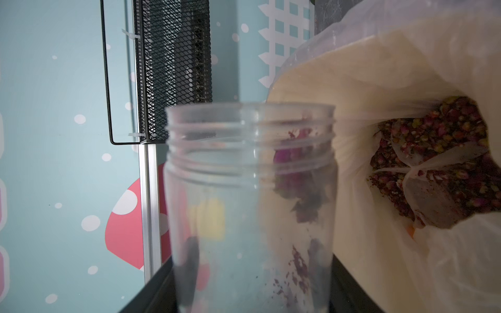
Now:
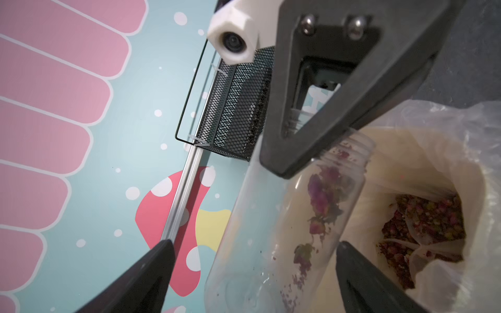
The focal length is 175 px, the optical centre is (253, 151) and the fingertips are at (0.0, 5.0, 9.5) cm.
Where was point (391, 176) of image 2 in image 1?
[372, 104]
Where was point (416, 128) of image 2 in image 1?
[413, 23]
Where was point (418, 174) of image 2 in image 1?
[402, 93]
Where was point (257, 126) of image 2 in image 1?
[204, 97]
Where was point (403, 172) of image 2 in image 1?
[385, 96]
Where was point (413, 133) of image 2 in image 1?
[408, 31]
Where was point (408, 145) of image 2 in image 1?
[395, 57]
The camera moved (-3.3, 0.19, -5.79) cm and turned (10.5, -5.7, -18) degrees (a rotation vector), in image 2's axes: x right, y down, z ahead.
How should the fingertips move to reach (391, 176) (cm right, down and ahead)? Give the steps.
Match in image 1: (372, 104)
Lens distortion: small, but non-square pixels can throw off triangulation
Estimated depth: about 26.3 cm
Right of the camera: about 20.8 cm
Down from the camera: about 3.4 cm
Offset = (right, down, depth) - fingertips = (20.8, 3.4, 26.3) - (0.0, 5.0, 9.5) = (20.8, -1.6, 16.8) cm
Between the fingers? no
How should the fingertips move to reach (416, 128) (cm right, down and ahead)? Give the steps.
Match in image 1: (413, 23)
Lens distortion: small
Without the rotation = (413, 23) rotated by (-10.5, 5.7, 18) degrees = (460, 112)
Parallax in x = 460 - 416 = 44 px
Pixels from centre = 460 - 253 = 207 px
Depth = (focal length * move right - pixels from centre * move ahead) / parallax = (175 * (-3.3) - 207 * (-5.79)) / 44 = (-577.5 - (-1198.53)) / 44 = 621.03 / 44 = 14.1 cm
Right of the camera: about 13.2 cm
Down from the camera: about -1.7 cm
Offset = (right, down, depth) - fingertips = (13.2, -1.7, 14.1) - (0.0, 5.0, 9.5) = (13.2, -6.7, 4.6) cm
Between the fingers? no
